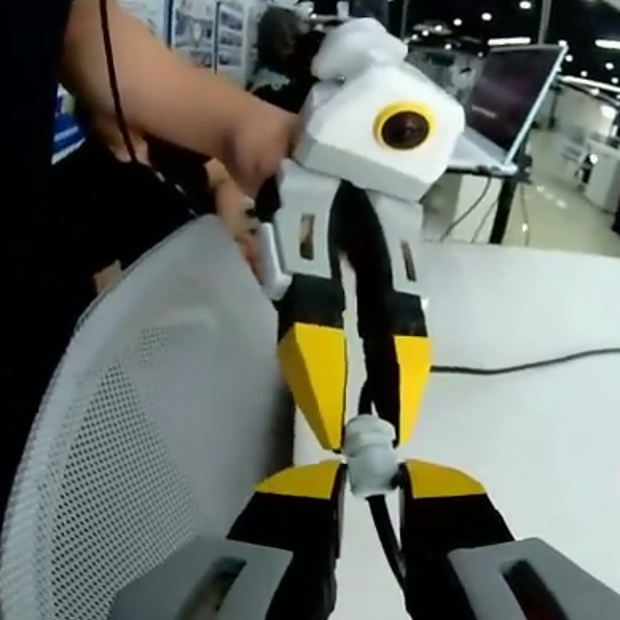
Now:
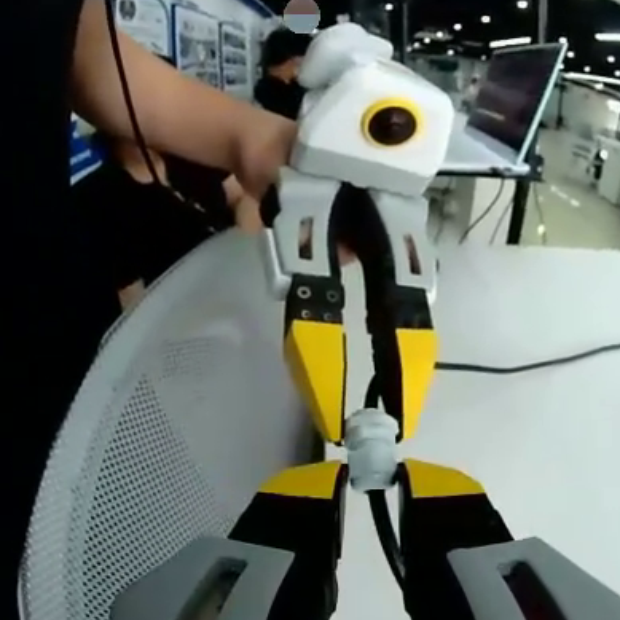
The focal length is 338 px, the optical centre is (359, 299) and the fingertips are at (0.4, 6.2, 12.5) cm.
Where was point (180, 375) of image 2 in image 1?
[155, 361]
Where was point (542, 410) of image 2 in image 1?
[525, 413]
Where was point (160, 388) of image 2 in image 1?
[134, 374]
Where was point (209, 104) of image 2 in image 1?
[213, 93]
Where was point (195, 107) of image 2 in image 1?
[197, 95]
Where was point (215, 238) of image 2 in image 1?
[196, 222]
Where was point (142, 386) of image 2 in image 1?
[116, 372]
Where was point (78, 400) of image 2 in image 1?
[53, 386]
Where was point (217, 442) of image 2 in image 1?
[191, 431]
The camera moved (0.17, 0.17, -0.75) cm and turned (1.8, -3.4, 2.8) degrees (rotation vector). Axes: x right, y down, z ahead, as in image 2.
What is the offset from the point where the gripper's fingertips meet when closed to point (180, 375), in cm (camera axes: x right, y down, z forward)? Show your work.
In image 1: (155, 361)
Lens distortion: too large to triangulate
Depth by eye ≈ 21.2 cm
Right of the camera ≈ -12.7 cm
Down from the camera ≈ 5.4 cm
Offset = (right, down, depth) − fingertips = (-12.7, 5.4, 21.2) − (0.4, 6.2, 12.5) = (-13.1, -0.8, 8.7) cm
Between the fingers? no
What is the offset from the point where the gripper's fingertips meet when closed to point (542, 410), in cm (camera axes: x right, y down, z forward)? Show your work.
In image 1: (525, 413)
Lens distortion: too large to triangulate
Depth by eye ≈ 29.7 cm
Right of the camera ≈ 18.8 cm
Down from the camera ≈ 11.4 cm
Offset = (right, down, depth) − fingertips = (18.8, 11.4, 29.7) − (0.4, 6.2, 12.5) = (18.4, 5.2, 17.2) cm
Between the fingers? no
